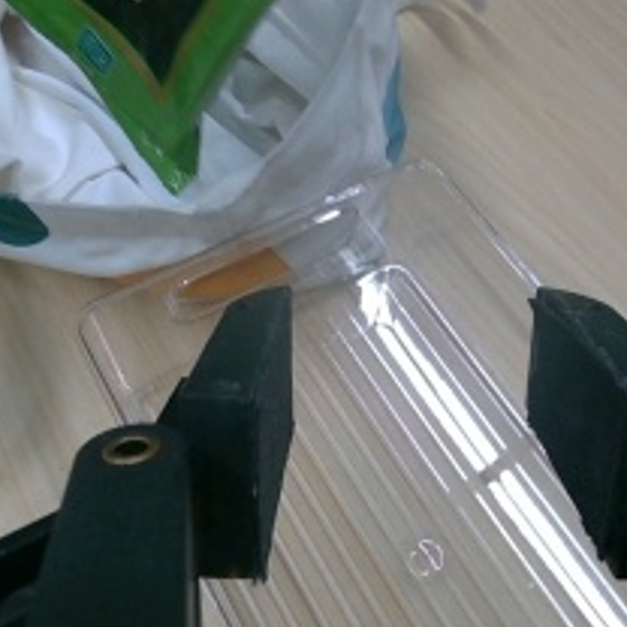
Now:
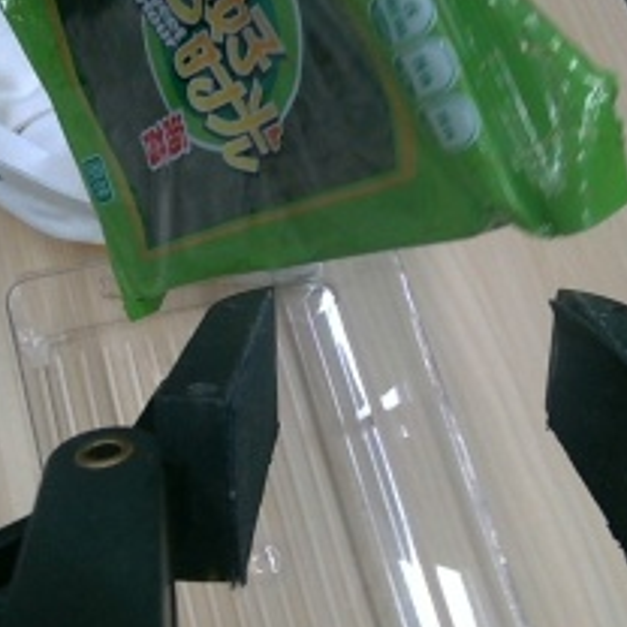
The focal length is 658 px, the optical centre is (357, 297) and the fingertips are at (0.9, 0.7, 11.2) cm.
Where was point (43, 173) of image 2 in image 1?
[83, 198]
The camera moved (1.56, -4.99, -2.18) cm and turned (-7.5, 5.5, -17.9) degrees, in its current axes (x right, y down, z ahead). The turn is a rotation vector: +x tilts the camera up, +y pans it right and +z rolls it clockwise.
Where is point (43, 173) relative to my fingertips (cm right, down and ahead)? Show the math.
In image 1: (83, 198)
Lens distortion: small
Corrected for the turn = (83, 198) rotated by (7.5, -5.5, 17.9) degrees = (57, 5)
Shift in y = 5 - 173 = -168 px
Pixels from centre = 5 - 297 = -292 px
Depth = (focal length * move down - pixels from centre * move ahead) / shift = (658 * (-4.99) - (-292) * (-2.18)) / (-168) = (-3283.42 - 636.56) / (-168) = -3919.98 / (-168) = 23.3 cm
Right of the camera = (x - centre x) * depth / focal length = (43 - 357) * 23.3 / 658 = -11.1 cm
Down from the camera = (y - centre y) * depth / focal length = (173 - 297) * 23.3 / 658 = -4.4 cm
Offset = (right, down, depth) - fingertips = (-11.1, -4.4, 23.3) - (0.9, 0.7, 11.2) = (-12.0, -5.1, 12.1) cm
Between the fingers? no
